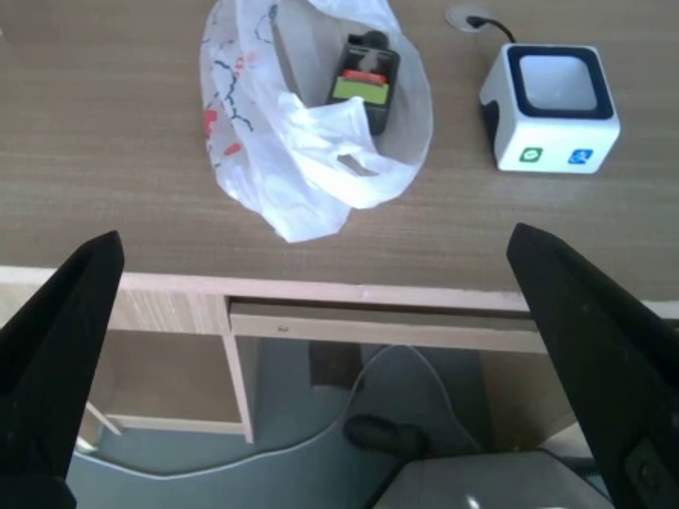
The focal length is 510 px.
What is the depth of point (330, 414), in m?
1.047
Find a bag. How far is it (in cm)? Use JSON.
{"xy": [302, 166], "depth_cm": 36.1}
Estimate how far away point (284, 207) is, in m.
0.413
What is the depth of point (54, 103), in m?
0.539
